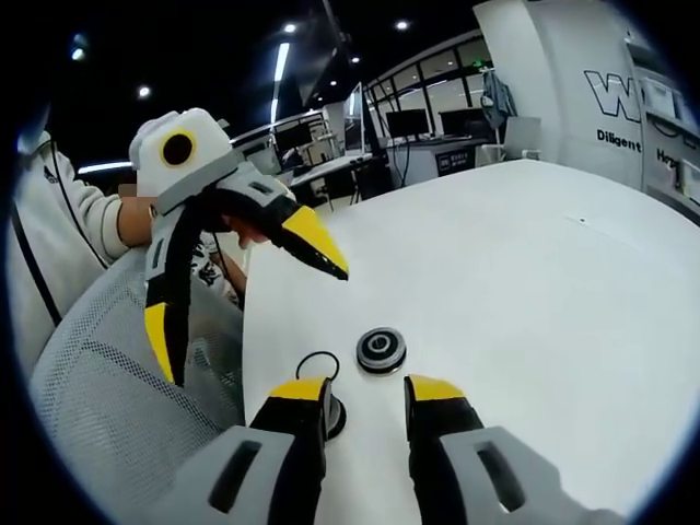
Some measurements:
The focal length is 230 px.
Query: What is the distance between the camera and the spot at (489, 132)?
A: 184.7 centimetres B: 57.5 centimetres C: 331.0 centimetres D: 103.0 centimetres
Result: A
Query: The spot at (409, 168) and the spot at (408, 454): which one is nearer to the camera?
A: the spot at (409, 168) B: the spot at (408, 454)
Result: B
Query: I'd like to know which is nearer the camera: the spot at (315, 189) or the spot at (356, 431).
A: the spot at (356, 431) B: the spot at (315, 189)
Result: A
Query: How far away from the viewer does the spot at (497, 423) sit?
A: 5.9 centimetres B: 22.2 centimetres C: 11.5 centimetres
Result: C
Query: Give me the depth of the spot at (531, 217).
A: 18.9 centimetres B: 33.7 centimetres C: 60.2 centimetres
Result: B
